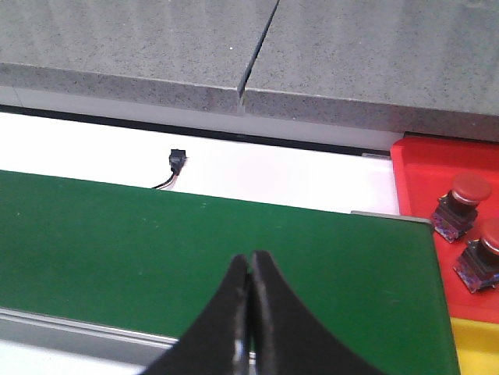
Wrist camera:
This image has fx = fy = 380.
- claw alignment to the yellow tray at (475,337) (inches): 8 to the right / 7 down
- the red button at (470,185) left or right of hand: right
- fingertip plane to the yellow tray (inches): 7
- range to the red button at (470,185) (inches): 16
